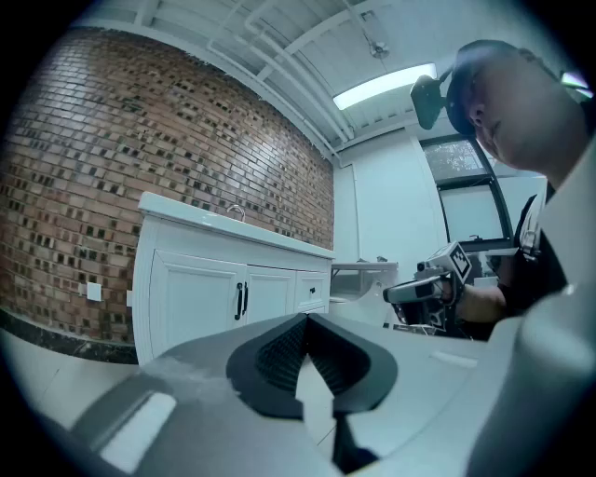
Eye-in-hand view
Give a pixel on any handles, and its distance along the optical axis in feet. x=239, y=298, 1.5ft
